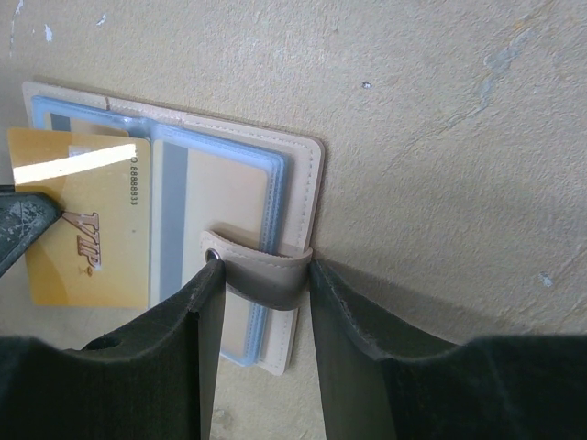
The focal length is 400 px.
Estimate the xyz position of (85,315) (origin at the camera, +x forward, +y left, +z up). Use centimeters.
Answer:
(23.5, 12.7, -5.9)

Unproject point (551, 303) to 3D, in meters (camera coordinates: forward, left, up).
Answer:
(0.121, -0.077, -0.025)

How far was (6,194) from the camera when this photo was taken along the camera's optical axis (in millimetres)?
152

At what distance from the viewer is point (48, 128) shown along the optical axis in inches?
7.24

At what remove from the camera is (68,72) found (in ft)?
0.59

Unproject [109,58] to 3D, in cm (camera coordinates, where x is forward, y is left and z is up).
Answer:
(16.6, 7.9, 6.9)

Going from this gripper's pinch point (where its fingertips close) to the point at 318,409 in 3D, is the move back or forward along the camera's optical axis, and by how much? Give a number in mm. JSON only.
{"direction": "forward", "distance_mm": 26}

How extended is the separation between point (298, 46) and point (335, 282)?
77 mm

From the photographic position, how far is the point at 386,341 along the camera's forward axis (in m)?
0.07

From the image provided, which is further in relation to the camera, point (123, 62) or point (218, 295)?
point (123, 62)

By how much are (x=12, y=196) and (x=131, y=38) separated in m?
0.08

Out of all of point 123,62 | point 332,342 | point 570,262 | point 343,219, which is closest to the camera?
point 332,342

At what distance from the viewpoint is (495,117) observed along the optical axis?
0.11 metres

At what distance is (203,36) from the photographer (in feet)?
0.47

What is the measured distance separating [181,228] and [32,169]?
6.6 cm

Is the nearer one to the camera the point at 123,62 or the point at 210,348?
the point at 210,348

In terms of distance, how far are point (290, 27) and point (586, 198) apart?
0.326 ft

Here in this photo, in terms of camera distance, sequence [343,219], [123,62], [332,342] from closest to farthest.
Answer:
1. [332,342]
2. [343,219]
3. [123,62]

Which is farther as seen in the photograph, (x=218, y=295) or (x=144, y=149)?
(x=144, y=149)

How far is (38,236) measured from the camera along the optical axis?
0.16m

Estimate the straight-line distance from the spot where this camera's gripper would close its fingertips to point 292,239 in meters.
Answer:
0.01

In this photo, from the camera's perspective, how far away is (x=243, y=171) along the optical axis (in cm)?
14.8

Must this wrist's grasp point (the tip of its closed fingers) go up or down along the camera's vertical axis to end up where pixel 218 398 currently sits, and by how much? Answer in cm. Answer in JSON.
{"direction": "down", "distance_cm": 7.5}

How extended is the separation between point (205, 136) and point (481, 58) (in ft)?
0.31

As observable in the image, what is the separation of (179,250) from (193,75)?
73 mm

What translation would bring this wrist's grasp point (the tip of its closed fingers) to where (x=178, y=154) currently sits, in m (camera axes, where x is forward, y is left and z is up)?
(0.008, 0.036, 0.044)

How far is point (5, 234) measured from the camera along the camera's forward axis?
0.16 metres
